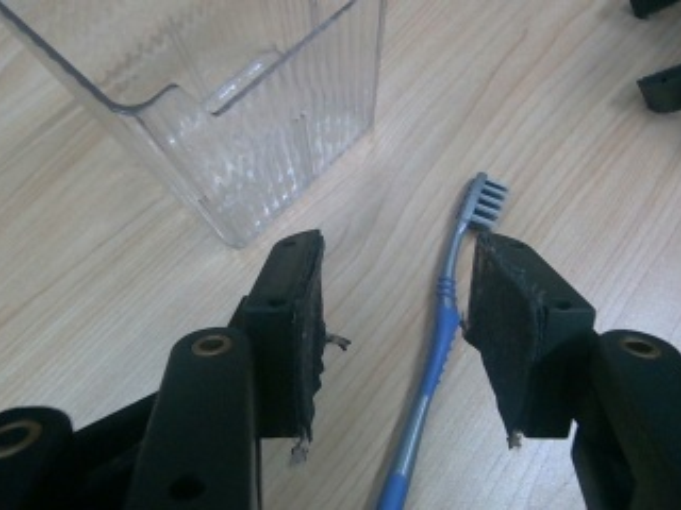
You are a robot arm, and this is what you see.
Q: Work out how far point (294, 141) is from the camera's viewpoint. A rough figure will do. Spell it out.
A: nineteen centimetres
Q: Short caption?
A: Robot gripper above a toothbrush
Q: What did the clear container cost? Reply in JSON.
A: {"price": null, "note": "can't tell from the photo"}
Q: What is the depth value of the blue toothbrush located at (441, 351)? A rough figure will do. Spell it out.
A: nineteen centimetres
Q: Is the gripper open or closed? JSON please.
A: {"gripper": "open"}
